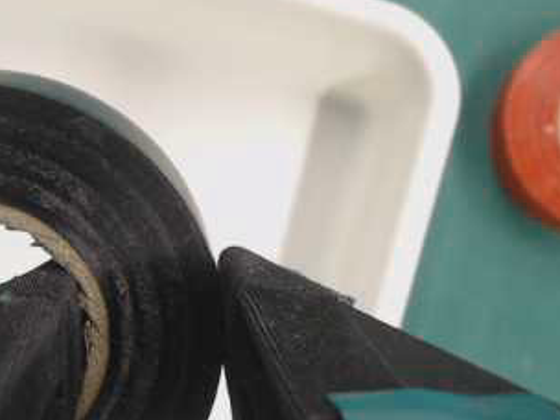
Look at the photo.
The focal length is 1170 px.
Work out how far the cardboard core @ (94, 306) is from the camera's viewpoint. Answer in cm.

Approximately 14.8 centimetres.

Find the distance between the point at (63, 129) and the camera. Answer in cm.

Approximately 14.3 centimetres.

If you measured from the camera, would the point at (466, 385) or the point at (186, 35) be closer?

The point at (466, 385).

